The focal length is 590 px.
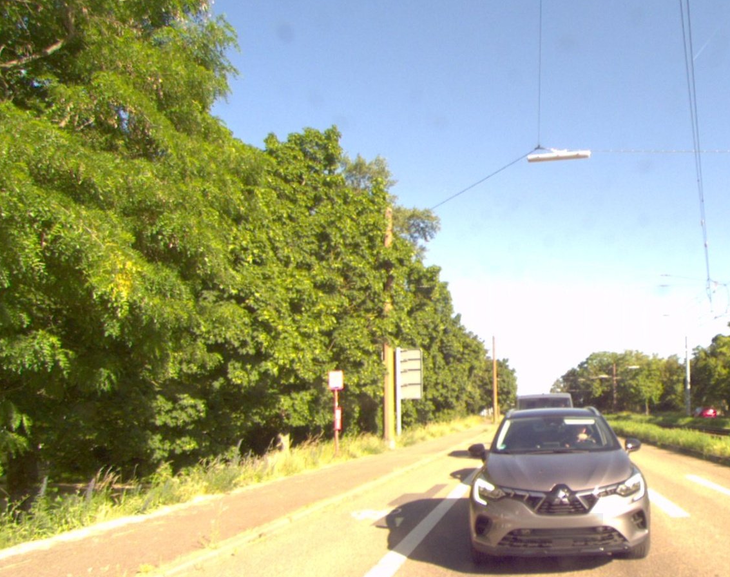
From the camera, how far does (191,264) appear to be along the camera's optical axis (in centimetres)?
804

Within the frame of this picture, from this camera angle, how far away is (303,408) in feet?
72.9

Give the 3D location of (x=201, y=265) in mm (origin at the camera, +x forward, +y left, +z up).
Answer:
(8160, 1815, 199)

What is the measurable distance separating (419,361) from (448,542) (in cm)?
2355

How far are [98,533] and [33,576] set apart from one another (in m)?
2.47

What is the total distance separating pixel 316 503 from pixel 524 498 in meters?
7.05

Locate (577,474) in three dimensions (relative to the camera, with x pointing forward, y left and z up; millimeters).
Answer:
(5148, -2001, -1724)

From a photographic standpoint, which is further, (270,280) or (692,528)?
(270,280)

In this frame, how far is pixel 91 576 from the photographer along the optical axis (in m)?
6.88

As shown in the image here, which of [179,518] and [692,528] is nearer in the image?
[692,528]

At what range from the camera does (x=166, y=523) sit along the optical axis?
33.0 ft

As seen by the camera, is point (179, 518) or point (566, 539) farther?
point (179, 518)

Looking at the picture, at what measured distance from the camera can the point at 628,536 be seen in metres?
4.53

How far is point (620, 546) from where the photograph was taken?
446 cm

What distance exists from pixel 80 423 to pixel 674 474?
39.3ft

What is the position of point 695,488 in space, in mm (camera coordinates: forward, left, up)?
(9923, -6419, -3780)

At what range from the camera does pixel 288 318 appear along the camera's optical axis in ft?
47.7

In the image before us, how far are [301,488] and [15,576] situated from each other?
6.93 metres

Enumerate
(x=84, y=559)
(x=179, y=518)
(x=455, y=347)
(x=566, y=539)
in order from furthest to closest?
(x=455, y=347) > (x=179, y=518) > (x=84, y=559) > (x=566, y=539)

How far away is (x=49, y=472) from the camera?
16.2 meters

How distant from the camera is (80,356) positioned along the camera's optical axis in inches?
432

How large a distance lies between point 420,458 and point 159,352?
13479mm

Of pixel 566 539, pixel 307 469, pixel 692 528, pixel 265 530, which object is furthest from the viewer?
pixel 307 469
